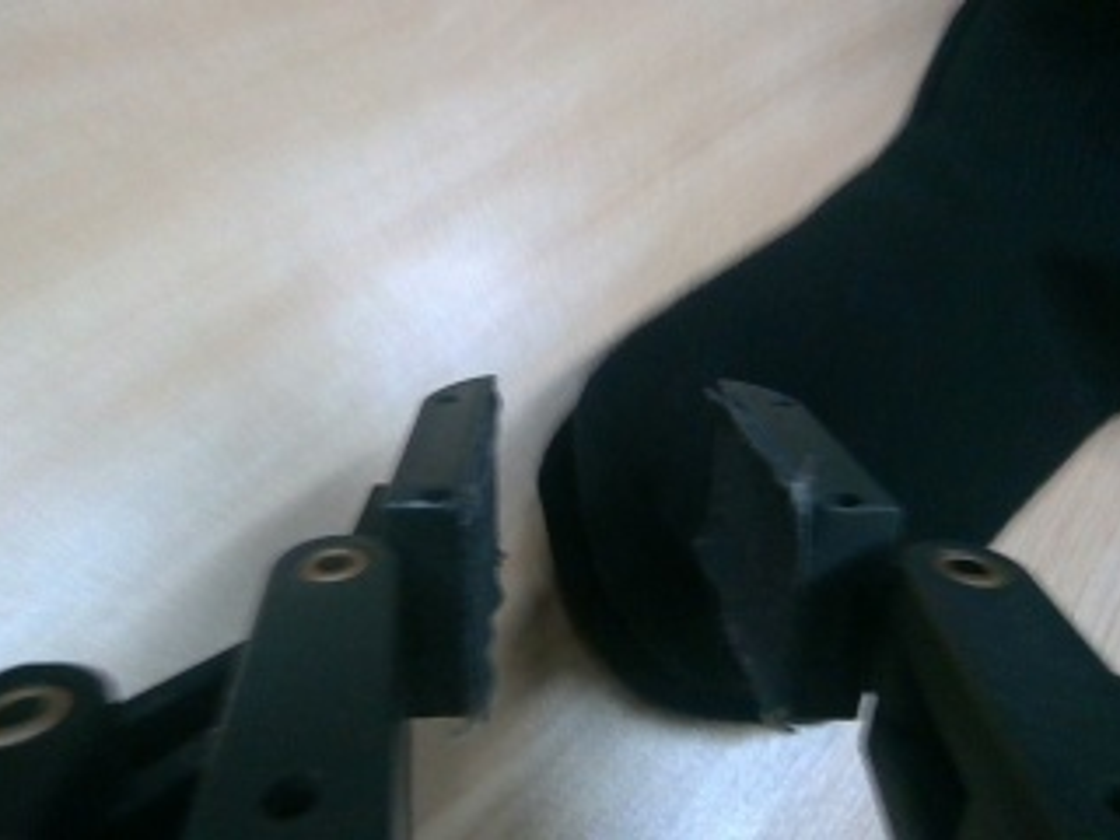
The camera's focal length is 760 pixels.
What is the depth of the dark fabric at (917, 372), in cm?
17.2
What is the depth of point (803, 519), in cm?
7.5
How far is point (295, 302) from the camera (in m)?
0.146
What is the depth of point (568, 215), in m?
0.173
